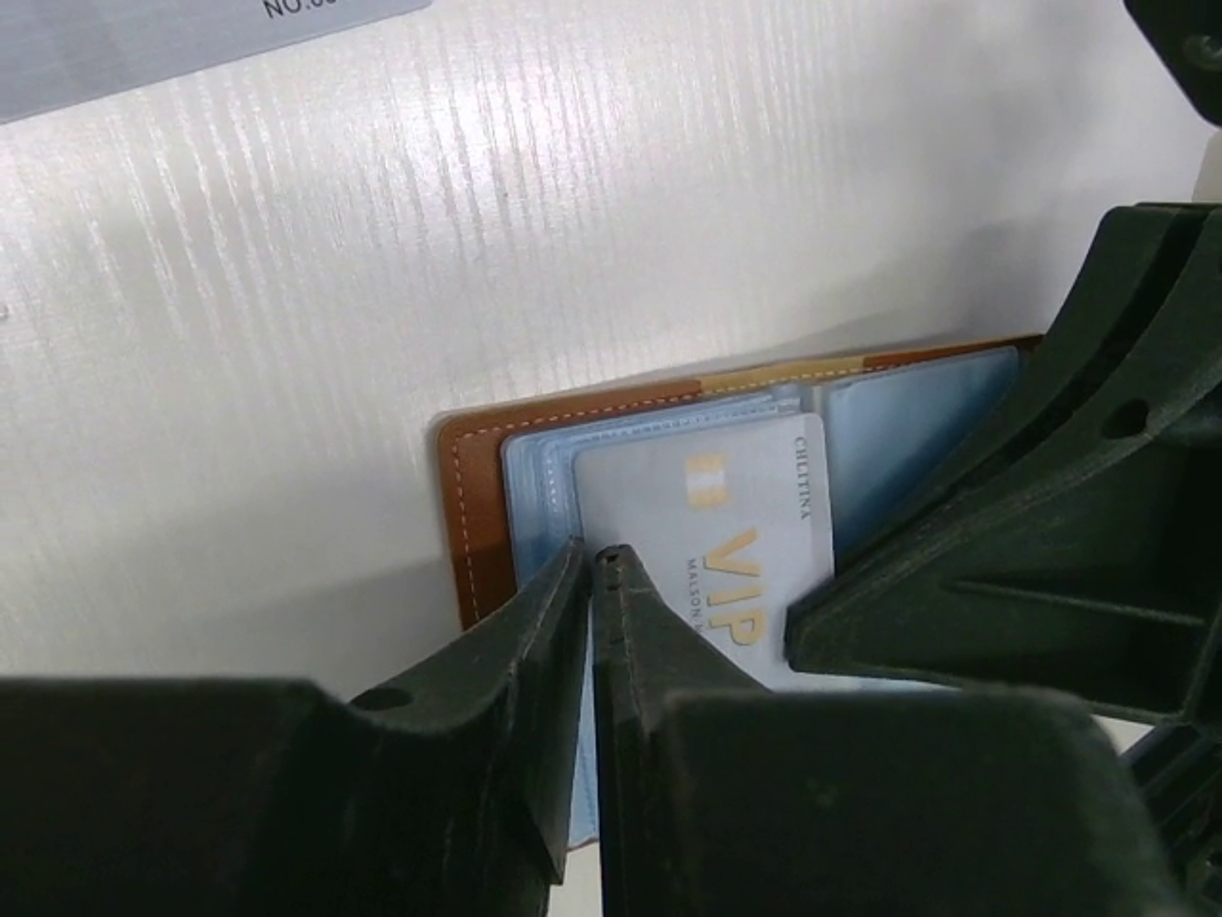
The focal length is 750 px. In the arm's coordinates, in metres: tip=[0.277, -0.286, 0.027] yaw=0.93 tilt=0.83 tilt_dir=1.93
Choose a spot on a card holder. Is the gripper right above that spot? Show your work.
Card holder: pixel (472, 438)
Spot straight below the gripper: (584, 561)
Gap right in the picture ≈ -0.019 m
Gap up in the picture ≈ 0.025 m
Picture right, in the arm's axes = (cos(yaw), sin(yaw)) = (cos(0.93), sin(0.93)) = (0.598, 0.802)
Picture up, in the arm's axes = (-sin(yaw), cos(yaw)) = (-0.802, 0.598)
Move = gap right * picture right + gap up * picture up = -0.019 * (0.598, 0.802) + 0.025 * (-0.802, 0.598) = (-0.031, 0.000) m
New position = tip + move = (0.277, -0.286) + (-0.031, 0.000) = (0.246, -0.286) m
Distance to move = sqrt((-0.031)^2 + 0.000^2) = 0.031 m
Lined up (within 0.02 m)? 0.031 >= 0.02, so no
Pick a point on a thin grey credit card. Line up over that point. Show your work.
Thin grey credit card: pixel (69, 52)
Spot straight below the gripper: (584, 561)
Gap right in the picture ≈ -0.074 m
Gap up in the picture ≈ 0.084 m
Picture right, in the arm's axes = (cos(yaw), sin(yaw)) = (cos(0.93), sin(0.93)) = (0.598, 0.802)
Picture up, in the arm's axes = (-sin(yaw), cos(yaw)) = (-0.802, 0.598)
Move = gap right * picture right + gap up * picture up = -0.074 * (0.598, 0.802) + 0.084 * (-0.802, 0.598) = (-0.112, -0.009) m
New position = tip + move = (0.277, -0.286) + (-0.112, -0.009) = (0.165, -0.295) m
Distance to move = sqrt((-0.112)^2 + (-0.009)^2) = 0.112 m
Lined up before the move (within 0.02 m)? 0.112 >= 0.02, so no
